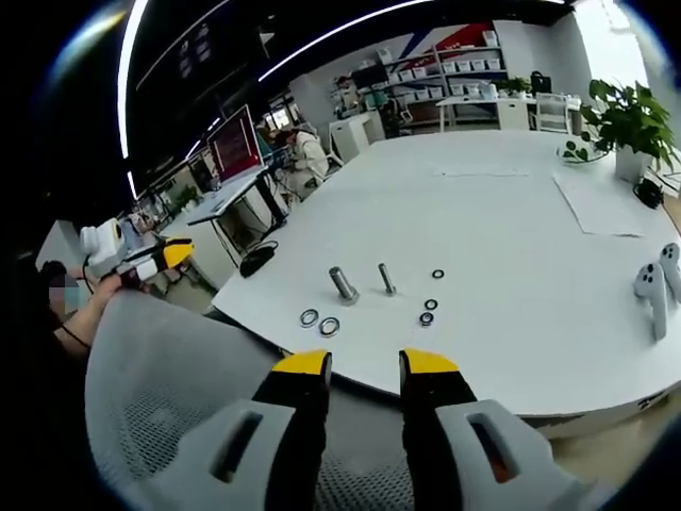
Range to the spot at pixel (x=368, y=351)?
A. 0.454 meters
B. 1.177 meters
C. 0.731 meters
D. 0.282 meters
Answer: D. 0.282 meters
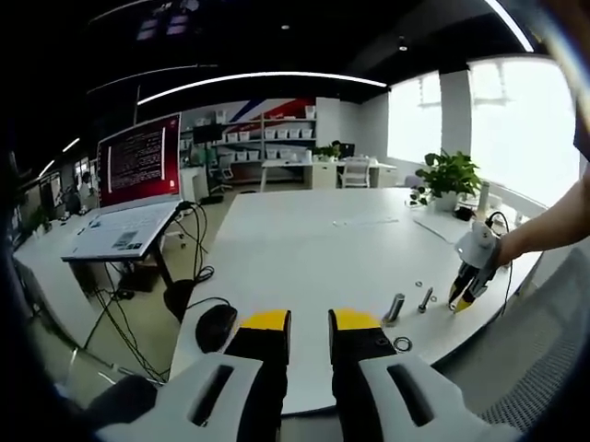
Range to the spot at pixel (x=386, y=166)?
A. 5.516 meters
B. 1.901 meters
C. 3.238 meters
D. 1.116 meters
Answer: C. 3.238 meters
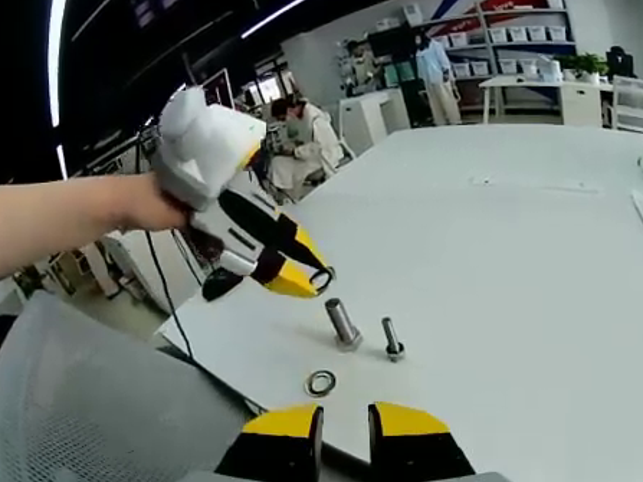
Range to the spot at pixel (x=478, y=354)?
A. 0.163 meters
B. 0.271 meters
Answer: B. 0.271 meters
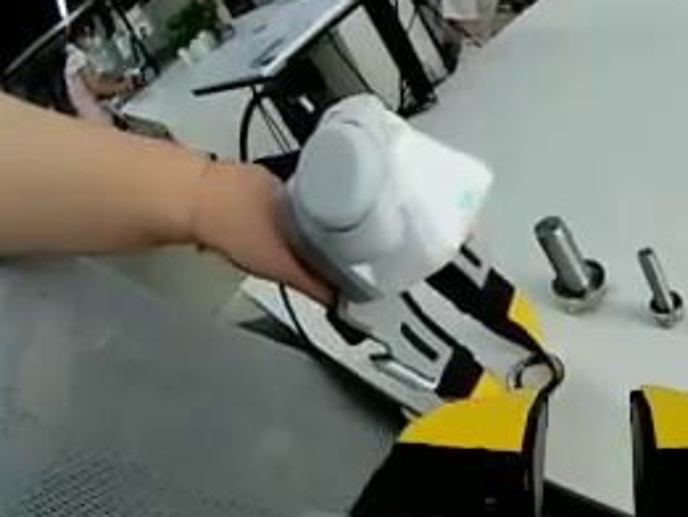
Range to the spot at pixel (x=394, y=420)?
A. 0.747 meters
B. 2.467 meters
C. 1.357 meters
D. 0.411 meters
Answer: D. 0.411 meters
